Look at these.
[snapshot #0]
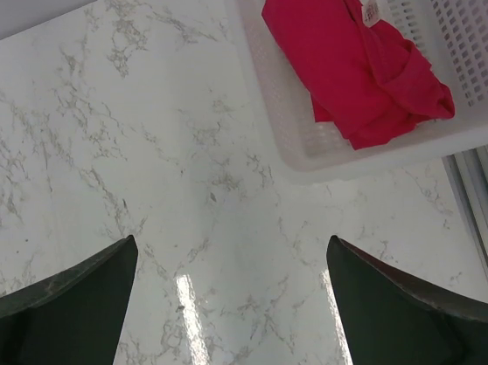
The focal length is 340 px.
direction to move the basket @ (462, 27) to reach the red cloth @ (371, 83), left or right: left
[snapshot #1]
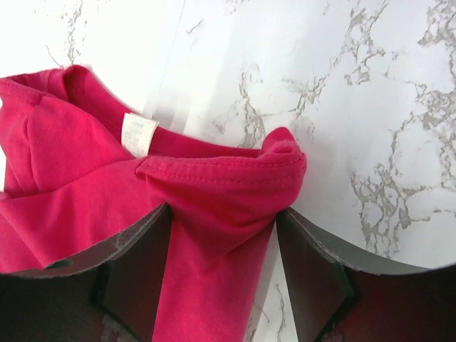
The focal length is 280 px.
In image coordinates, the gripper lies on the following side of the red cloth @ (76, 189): right.
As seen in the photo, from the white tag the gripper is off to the right.
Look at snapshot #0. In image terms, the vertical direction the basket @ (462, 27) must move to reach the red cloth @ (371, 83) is down.
